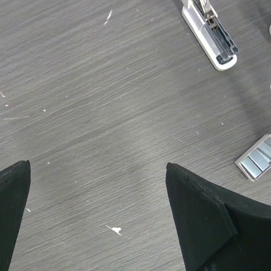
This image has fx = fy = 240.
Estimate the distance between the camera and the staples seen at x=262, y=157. 0.305 m
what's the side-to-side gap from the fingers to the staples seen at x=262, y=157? 0.205 m right
